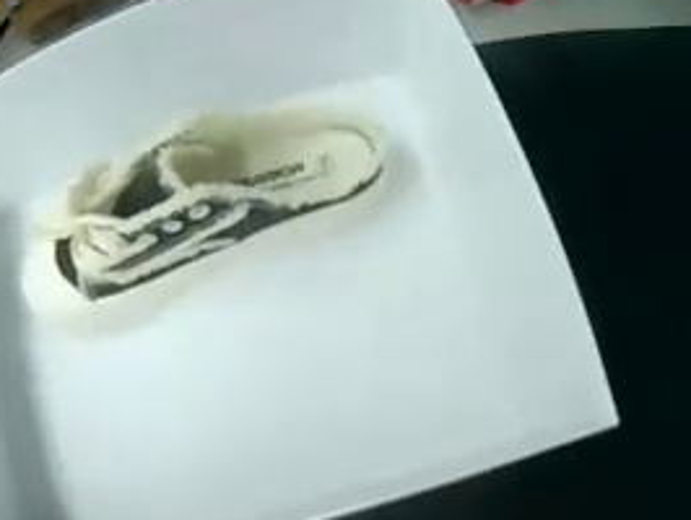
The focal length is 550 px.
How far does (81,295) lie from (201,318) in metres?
0.083

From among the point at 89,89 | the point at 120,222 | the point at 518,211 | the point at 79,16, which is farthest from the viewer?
the point at 79,16

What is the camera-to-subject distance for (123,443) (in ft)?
1.101

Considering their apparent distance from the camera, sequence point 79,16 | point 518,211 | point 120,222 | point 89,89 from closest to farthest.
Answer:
point 518,211, point 120,222, point 89,89, point 79,16

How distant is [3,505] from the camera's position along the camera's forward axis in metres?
0.307

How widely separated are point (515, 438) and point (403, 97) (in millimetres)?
257

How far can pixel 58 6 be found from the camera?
149.1 cm

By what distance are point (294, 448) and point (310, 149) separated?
0.195 metres

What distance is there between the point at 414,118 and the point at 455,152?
81mm

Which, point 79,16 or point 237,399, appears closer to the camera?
point 237,399

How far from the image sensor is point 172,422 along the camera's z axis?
33.8 cm

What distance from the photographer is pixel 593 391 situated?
0.204m

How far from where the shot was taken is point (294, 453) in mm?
325

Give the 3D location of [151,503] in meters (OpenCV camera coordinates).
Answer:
(-0.131, 0.153, 0.321)

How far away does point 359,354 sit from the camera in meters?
0.343

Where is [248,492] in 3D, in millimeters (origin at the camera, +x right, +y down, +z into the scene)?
(-63, 143, 319)

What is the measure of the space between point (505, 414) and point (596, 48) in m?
0.333

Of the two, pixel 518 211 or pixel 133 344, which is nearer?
pixel 518 211

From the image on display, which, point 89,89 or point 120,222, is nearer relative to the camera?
point 120,222

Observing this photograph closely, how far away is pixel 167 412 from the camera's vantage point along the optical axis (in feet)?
1.116

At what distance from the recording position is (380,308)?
1.155ft

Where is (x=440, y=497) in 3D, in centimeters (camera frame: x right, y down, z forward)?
(5.9, 14.5, 31.2)

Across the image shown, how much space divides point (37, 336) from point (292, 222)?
0.209 m
